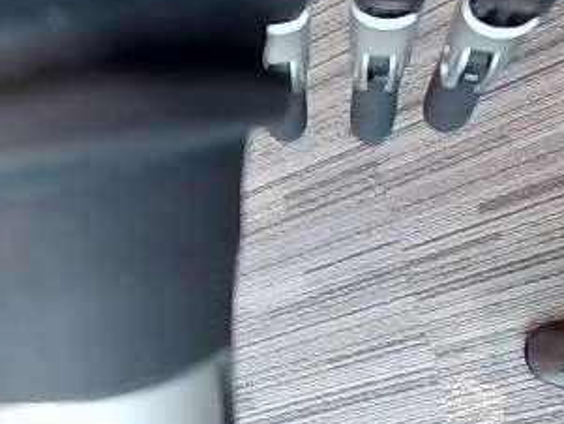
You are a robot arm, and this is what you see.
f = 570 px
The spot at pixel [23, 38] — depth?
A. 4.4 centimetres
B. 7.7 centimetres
A.
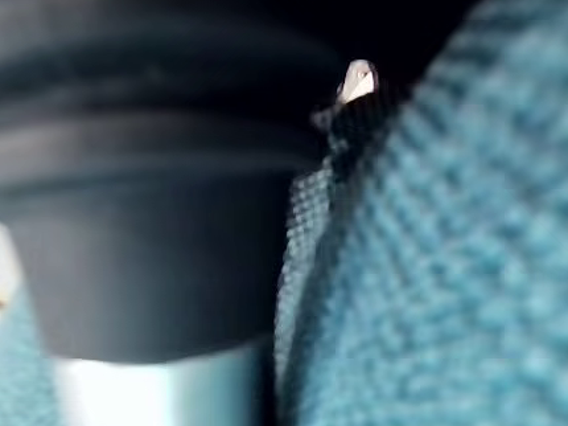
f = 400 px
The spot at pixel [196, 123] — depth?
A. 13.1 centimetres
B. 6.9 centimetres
B.
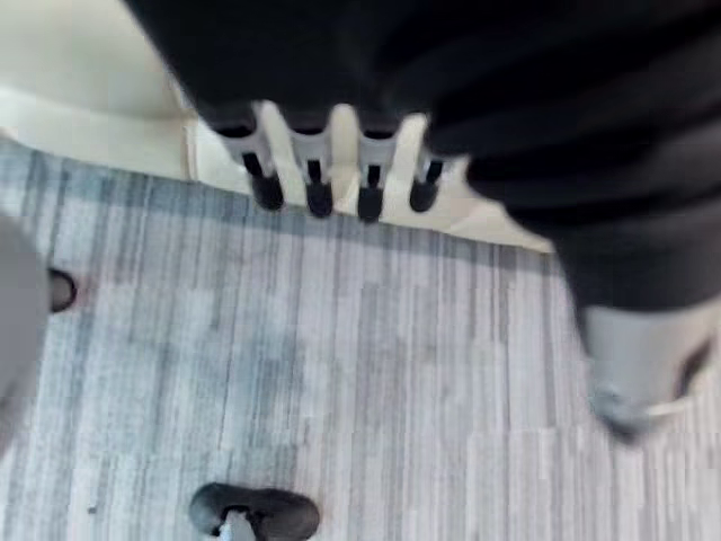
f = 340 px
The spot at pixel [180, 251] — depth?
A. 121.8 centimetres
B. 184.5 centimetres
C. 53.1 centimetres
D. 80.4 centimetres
C.
